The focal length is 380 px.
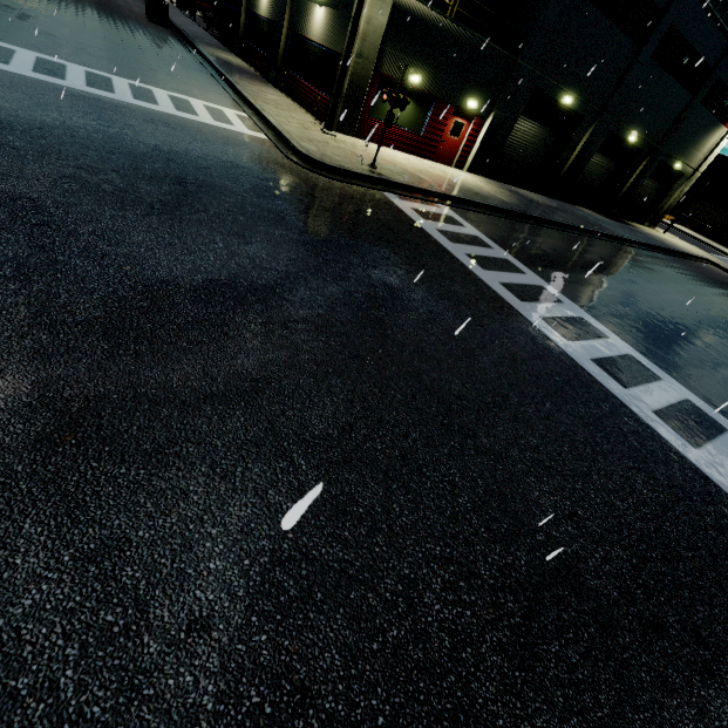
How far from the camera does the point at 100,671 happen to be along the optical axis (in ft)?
6.84

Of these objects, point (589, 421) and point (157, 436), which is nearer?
point (157, 436)

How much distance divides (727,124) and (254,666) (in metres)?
43.0

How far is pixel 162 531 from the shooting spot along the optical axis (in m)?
2.69

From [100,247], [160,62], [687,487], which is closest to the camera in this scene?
[100,247]

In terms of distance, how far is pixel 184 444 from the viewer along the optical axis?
3.24 metres

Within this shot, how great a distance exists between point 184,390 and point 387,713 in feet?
9.82

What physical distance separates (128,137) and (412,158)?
1245 cm

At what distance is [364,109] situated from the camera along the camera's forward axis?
1563 centimetres

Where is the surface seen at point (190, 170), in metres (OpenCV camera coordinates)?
(-3.64, -4.06, 7.85)

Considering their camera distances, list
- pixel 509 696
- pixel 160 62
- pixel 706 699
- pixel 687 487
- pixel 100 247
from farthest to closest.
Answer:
pixel 160 62 → pixel 687 487 → pixel 100 247 → pixel 706 699 → pixel 509 696

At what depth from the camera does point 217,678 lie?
222 cm

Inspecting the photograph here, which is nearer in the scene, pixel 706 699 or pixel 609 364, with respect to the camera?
pixel 706 699

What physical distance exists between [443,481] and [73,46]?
58.7 feet

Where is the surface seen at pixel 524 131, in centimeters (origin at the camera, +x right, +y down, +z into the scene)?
(885, -1278, 2054)

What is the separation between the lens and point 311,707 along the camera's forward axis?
2267 millimetres

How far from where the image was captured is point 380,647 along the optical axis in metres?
2.62

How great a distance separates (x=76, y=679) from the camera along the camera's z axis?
2.03 metres

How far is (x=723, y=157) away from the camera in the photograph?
64.0 metres

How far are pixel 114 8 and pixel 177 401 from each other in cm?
3244

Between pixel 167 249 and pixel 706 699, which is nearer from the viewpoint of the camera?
pixel 706 699

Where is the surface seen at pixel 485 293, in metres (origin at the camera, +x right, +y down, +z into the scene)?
(2.72, -1.57, 8.34)

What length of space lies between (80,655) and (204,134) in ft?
37.7
